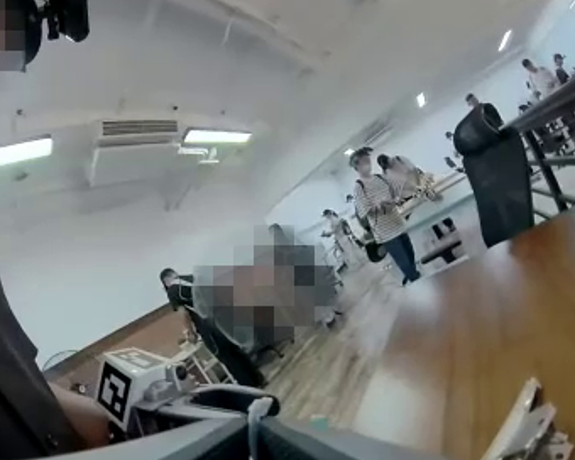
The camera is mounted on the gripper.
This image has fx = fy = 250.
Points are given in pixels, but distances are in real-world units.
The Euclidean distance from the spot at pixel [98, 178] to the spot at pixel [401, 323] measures 283 centimeters.
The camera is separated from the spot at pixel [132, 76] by 223 centimeters.
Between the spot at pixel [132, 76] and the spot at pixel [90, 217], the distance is 193 centimeters.
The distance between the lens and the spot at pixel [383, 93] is 360 centimeters.
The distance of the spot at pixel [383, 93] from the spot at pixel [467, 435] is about 422 centimeters.
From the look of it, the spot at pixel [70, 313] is 216 centimeters from the camera.
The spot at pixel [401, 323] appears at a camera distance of 58 centimeters.
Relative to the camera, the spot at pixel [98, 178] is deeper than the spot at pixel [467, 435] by 201 centimeters.
